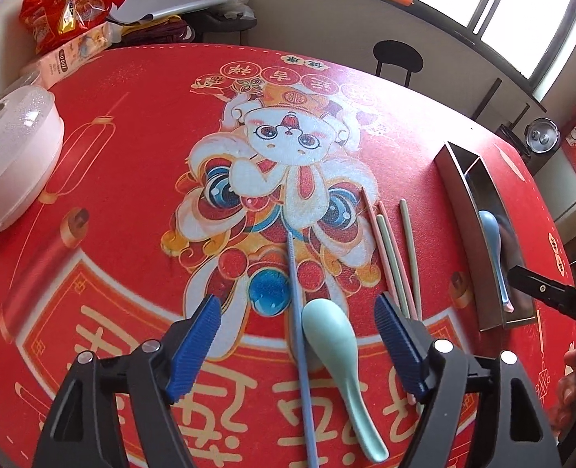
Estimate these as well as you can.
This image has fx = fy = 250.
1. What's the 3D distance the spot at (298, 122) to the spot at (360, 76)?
Roughly 27.9 cm in a straight line.
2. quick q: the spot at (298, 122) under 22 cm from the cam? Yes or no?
No.
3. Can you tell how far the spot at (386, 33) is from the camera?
I'd say 84.5 cm.
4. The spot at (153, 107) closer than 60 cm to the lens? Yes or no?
Yes.
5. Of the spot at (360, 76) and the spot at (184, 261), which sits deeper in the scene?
the spot at (360, 76)
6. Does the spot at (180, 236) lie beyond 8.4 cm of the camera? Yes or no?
Yes.
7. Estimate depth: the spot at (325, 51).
Around 98.3 cm.
